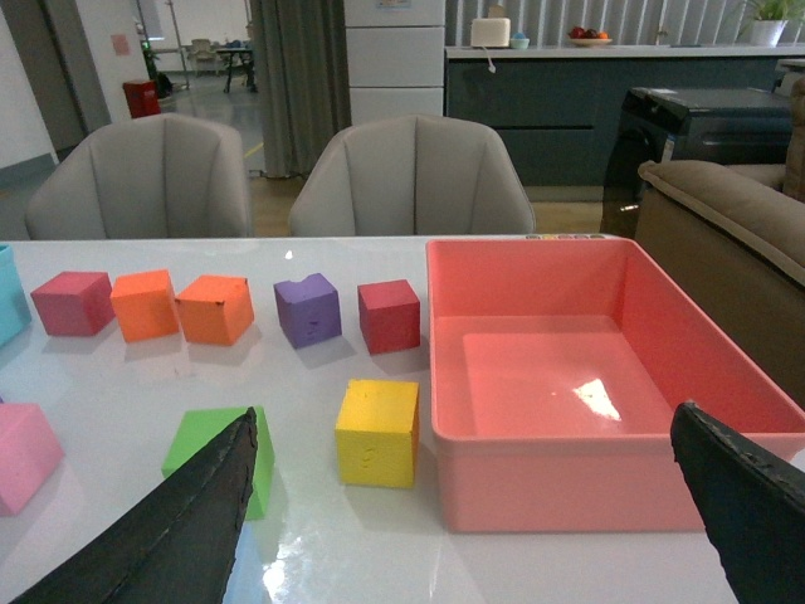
[request] How far forward must the end effector still travel before its fingertips draw level with the yellow cube?
[reply] 0.203 m
[request] The gripper needs to line up with the yellow cube; what side-to-side move does that take?
[reply] left: 0.028 m
[request] how far up or down should you move the gripper, in its own frame, to line up on the yellow cube?
[reply] down: 0.199 m
